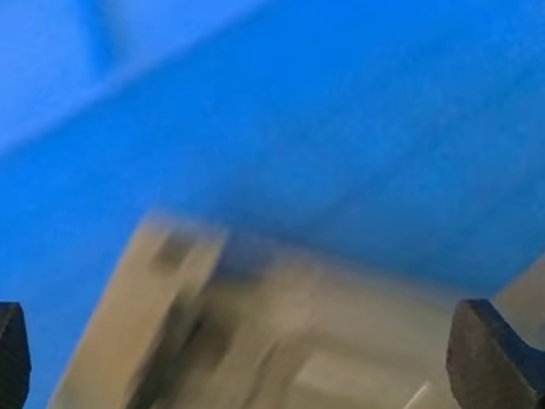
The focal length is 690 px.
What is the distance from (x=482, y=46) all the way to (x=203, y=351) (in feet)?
0.597

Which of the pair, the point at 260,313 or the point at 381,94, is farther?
the point at 381,94

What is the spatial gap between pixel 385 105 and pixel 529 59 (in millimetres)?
64

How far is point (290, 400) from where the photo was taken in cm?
20.2

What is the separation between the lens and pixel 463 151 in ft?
0.896

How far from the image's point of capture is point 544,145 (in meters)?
0.275

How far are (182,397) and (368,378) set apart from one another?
56 millimetres

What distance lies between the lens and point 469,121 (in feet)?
0.927

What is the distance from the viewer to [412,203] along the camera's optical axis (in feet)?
0.845

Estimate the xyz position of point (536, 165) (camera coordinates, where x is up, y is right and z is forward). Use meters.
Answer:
(0.013, 0.095, 0.268)

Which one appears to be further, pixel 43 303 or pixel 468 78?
pixel 468 78

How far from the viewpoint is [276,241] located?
0.807ft

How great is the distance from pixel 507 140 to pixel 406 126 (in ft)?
0.123

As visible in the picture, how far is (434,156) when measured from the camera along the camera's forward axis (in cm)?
27.2

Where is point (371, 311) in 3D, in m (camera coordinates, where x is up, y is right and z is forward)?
(-0.034, 0.031, 0.222)

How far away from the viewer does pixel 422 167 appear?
26.8 cm

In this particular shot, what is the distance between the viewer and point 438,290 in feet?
0.770

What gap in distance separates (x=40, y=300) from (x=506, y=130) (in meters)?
0.185

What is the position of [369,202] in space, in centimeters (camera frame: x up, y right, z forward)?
(0.0, 3.4, 25.8)

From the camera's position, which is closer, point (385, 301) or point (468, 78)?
point (385, 301)

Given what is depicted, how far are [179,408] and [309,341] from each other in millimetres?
46
